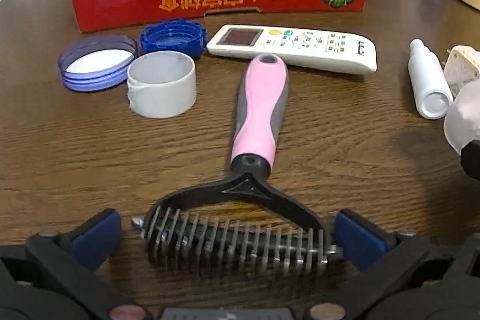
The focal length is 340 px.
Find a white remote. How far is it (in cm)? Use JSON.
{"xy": [316, 49], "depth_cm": 24.4}
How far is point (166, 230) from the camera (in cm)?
13.0
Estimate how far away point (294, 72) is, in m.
0.254
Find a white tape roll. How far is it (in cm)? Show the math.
Pixel: (173, 69)
Opposite edges: (127, 84), (195, 84)
Size in the image = 195 − 127 = 68 px
True size ≈ 4.3 cm
Depth = focal length × true size ÷ size in the image = 340 × 4.3 ÷ 68 = 21.5 cm
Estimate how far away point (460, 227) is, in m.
0.147
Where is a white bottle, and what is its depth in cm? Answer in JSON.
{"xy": [432, 94], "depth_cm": 20.2}
